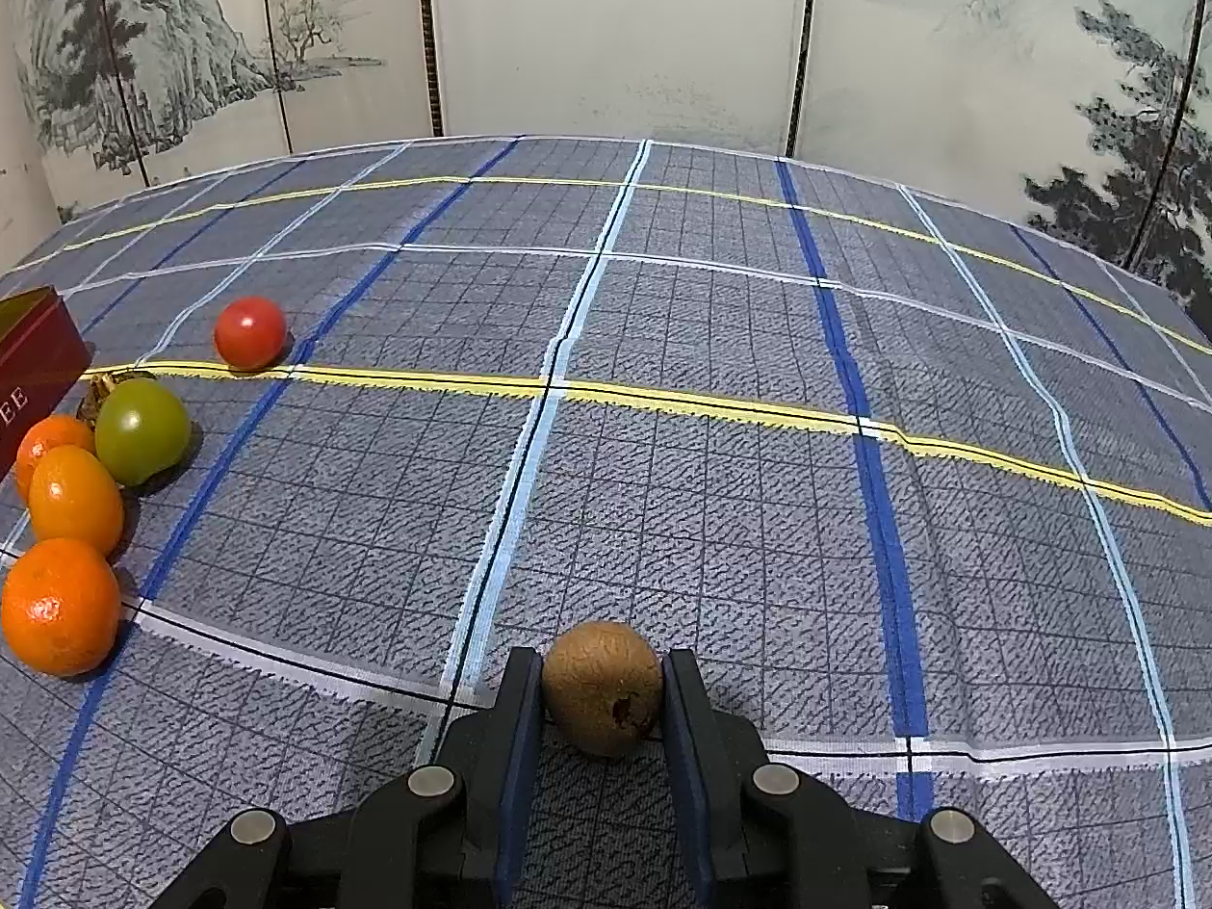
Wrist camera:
From the camera's view, which of left or right makes the statement 'the dark brown wrinkled fruit located at column 600, row 682 lies to the ___ of the red tomato located at column 252, row 325' untrue?
Left.
If the image were flipped so that left becomes right, which side of the red tomato located at column 252, row 325 would the dark brown wrinkled fruit located at column 600, row 682 be on, left or right?
Left.
